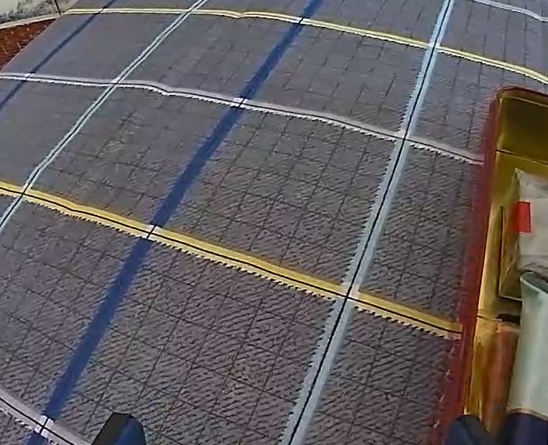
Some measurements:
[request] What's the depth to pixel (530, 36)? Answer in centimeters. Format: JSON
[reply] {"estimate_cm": 34.3}
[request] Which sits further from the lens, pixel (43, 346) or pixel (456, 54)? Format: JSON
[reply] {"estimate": "pixel (456, 54)"}
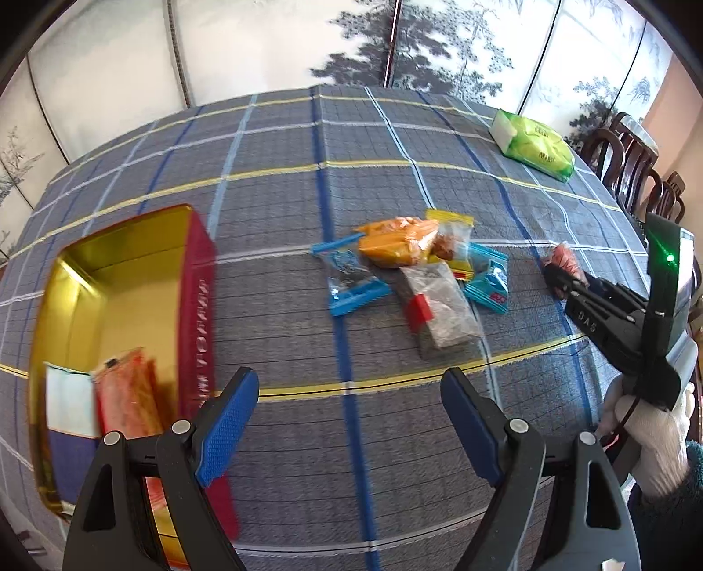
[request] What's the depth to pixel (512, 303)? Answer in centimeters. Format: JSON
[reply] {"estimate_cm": 20.1}
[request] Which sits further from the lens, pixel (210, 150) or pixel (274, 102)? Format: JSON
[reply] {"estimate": "pixel (274, 102)"}
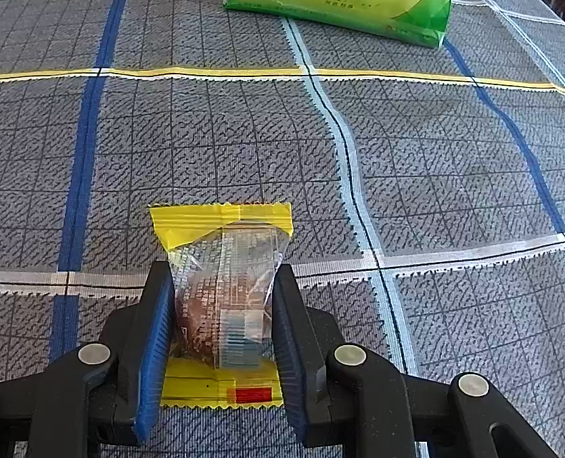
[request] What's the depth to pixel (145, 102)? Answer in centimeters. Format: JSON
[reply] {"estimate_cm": 17.0}
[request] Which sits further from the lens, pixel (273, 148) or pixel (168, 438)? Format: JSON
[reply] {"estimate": "pixel (273, 148)"}
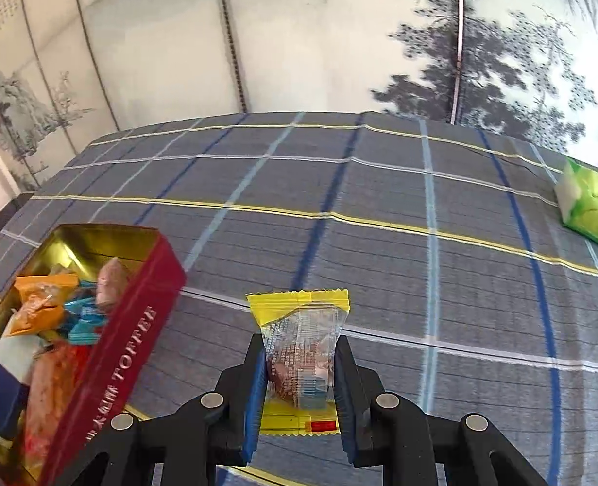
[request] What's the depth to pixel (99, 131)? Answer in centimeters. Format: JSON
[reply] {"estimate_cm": 89.0}
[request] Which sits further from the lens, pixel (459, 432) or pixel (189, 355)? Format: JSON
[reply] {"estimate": "pixel (189, 355)"}
